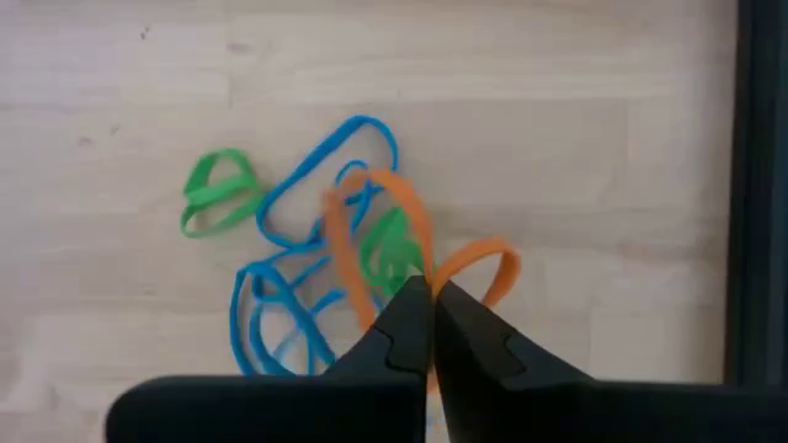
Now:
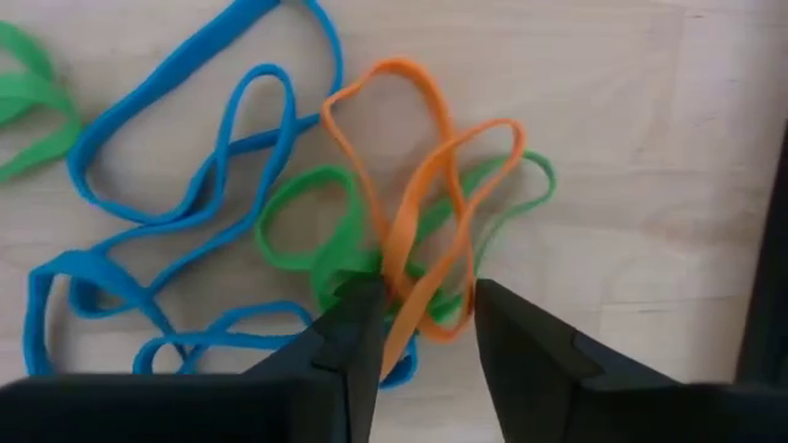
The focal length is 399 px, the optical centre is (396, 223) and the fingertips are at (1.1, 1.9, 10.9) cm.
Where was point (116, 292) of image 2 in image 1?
[276, 284]
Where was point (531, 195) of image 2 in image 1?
[528, 228]
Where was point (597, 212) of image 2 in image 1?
[579, 238]
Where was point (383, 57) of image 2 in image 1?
[422, 149]
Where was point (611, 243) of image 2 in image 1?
[592, 260]
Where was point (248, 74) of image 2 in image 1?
[345, 166]
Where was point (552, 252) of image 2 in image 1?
[547, 267]
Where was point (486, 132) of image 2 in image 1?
[489, 190]
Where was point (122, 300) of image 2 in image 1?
[276, 291]
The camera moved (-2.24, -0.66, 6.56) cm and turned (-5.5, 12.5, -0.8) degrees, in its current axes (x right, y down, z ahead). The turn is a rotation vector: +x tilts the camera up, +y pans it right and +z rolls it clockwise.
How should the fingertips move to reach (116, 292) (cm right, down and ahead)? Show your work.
In image 1: (276, 284)
Lens distortion: small
Without the rotation = (276, 284) rotated by (5.5, -12.5, 0.8) degrees = (174, 247)
Disparity in x = 174 - 116 = 58 px
Pixels from centre = 174 - 396 = -222 px
Depth = (focal length * move right - pixels from centre * move ahead) / disparity = (399 * (-2.24) - (-222) * 6.56) / 58 = (-893.76 - (-1456.32)) / 58 = 562.56 / 58 = 9.7 cm
Right of the camera = (x - centre x) * depth / focal length = (116 - 396) * 9.7 / 399 = -6.8 cm
Down from the camera = (y - centre y) * depth / focal length = (292 - 223) * 9.7 / 399 = 1.7 cm
From the fingertips = (right, down, depth) - fingertips = (-6.8, 1.7, 9.7) - (1.1, 1.9, 10.9) = (-7.9, -0.2, -1.2) cm
Is that point where the fingertips would close? no
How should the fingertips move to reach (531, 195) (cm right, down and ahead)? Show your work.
In image 1: (528, 228)
Lens distortion: small
Without the rotation = (528, 228) rotated by (5.5, -12.5, 0.8) degrees = (437, 191)
Disparity in x = 437 - 531 = -94 px
Pixels from centre = 437 - 396 = 41 px
Depth = (focal length * move right - pixels from centre * move ahead) / disparity = (399 * (-2.24) - 41 * 6.56) / (-94) = (-893.76 - 268.96) / (-94) = -1162.72 / (-94) = 12.4 cm
Right of the camera = (x - centre x) * depth / focal length = (531 - 396) * 12.4 / 399 = 4.2 cm
Down from the camera = (y - centre y) * depth / focal length = (195 - 223) * 12.4 / 399 = -0.9 cm
From the fingertips = (right, down, depth) - fingertips = (4.2, -0.9, 12.4) - (1.1, 1.9, 10.9) = (3.1, -2.8, 1.5) cm
Is that point where the fingertips would close? no
